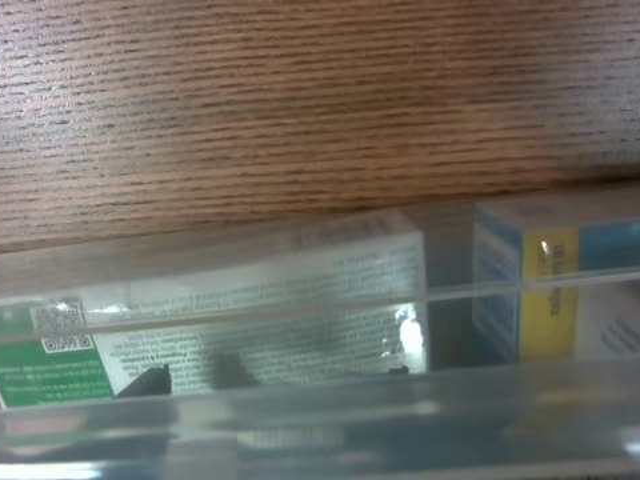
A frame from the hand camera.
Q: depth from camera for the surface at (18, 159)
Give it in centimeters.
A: 12.3 centimeters
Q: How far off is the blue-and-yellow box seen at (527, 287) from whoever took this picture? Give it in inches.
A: 4.6 inches
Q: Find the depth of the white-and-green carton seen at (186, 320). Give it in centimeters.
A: 12.0 centimeters
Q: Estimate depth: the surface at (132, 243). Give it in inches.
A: 5.1 inches
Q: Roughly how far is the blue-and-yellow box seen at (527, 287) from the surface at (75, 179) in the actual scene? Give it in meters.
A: 0.132 meters
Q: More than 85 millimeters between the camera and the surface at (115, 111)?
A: Yes
